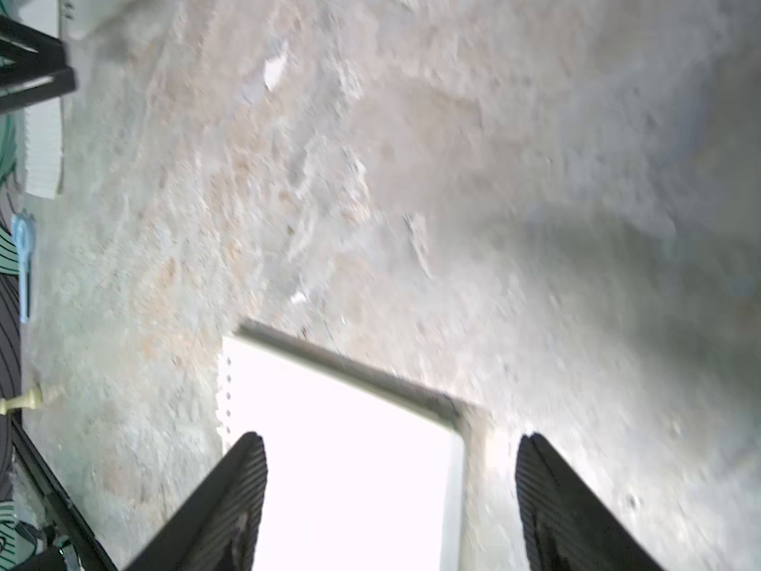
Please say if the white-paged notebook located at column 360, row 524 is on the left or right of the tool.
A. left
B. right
A.
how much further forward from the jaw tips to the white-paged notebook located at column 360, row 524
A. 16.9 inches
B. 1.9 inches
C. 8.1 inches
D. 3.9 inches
B.
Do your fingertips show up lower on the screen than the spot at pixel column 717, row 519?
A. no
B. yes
A.
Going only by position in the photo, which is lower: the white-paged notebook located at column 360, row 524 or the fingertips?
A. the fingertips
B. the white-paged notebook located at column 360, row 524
B.
